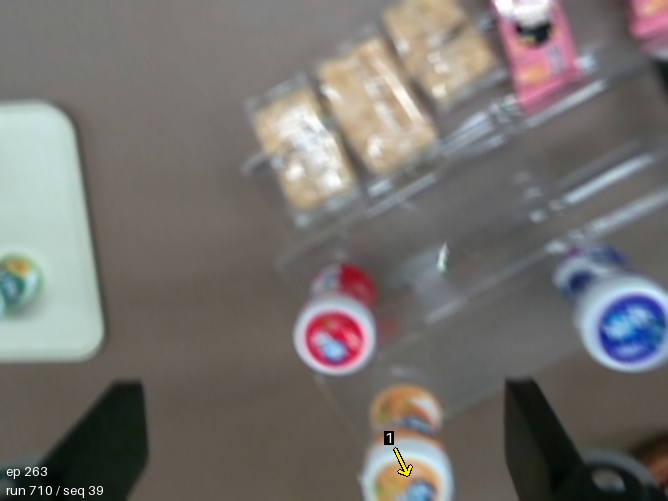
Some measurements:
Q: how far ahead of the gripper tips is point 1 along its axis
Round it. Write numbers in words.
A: twenty-one centimetres
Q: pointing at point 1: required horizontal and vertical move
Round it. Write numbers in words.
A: three centimetres right, sixteen centimetres down
